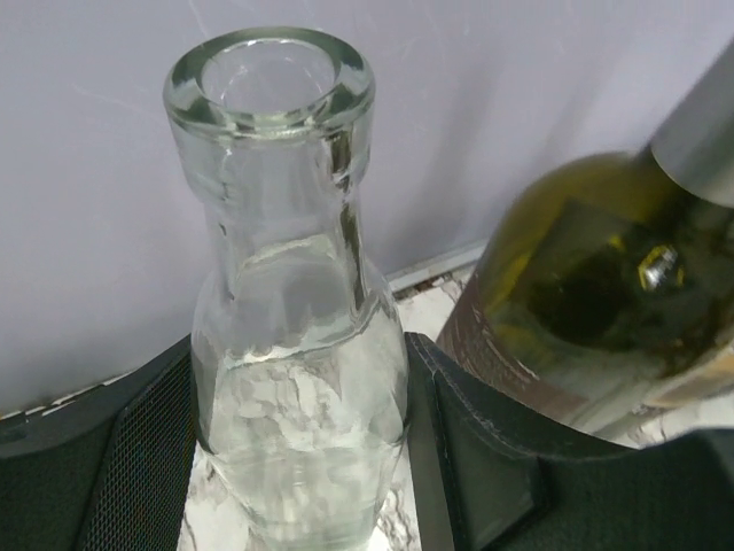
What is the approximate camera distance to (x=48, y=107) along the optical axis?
17.3 cm

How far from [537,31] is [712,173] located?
194 mm

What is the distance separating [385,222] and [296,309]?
0.25m

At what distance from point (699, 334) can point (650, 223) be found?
0.118 feet

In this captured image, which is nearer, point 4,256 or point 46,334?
point 4,256

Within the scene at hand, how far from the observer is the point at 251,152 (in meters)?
0.07

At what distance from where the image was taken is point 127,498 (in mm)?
77

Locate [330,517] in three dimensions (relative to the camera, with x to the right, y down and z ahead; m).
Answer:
(-0.010, 0.064, 0.131)

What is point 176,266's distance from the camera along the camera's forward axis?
0.28 metres

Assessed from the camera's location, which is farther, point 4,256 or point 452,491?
point 4,256

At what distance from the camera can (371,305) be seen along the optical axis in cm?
10.9

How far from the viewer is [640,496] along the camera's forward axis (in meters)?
0.04

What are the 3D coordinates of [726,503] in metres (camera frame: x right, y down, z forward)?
(0.023, 0.015, 0.034)

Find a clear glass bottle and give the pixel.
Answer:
[297,346]

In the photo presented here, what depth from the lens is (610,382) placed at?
151 mm

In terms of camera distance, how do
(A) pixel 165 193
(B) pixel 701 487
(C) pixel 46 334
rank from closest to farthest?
(B) pixel 701 487 < (A) pixel 165 193 < (C) pixel 46 334

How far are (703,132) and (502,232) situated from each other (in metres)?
0.06

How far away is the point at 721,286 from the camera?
0.436ft
